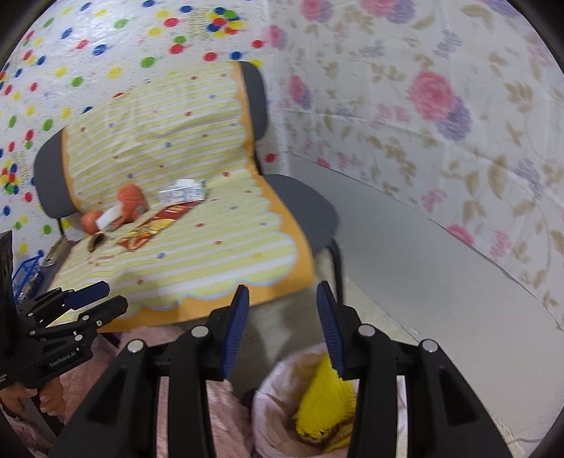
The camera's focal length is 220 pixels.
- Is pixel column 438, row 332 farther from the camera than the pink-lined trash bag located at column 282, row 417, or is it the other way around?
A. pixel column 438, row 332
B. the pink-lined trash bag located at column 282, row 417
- A
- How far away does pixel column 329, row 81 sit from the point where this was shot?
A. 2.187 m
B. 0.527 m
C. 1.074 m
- B
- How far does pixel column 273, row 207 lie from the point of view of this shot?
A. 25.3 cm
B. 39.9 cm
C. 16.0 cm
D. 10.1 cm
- B
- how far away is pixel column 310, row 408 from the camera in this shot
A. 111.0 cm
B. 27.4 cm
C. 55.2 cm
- B
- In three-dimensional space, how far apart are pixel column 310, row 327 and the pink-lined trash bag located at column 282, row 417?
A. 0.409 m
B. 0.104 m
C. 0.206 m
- A
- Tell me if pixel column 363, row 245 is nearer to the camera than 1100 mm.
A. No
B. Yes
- B
